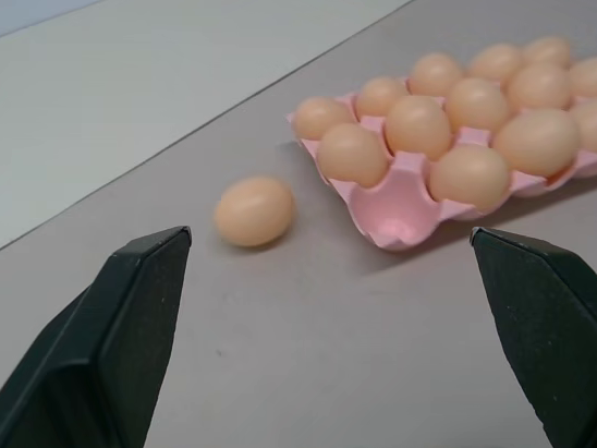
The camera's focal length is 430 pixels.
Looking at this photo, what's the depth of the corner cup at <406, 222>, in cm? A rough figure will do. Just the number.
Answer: 23
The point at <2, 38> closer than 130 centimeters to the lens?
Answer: Yes
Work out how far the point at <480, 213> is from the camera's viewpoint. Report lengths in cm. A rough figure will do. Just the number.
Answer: 23
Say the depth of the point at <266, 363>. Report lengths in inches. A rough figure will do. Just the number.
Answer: 8
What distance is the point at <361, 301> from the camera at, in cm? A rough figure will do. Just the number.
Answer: 21
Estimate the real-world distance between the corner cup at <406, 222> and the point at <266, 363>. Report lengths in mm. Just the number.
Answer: 104
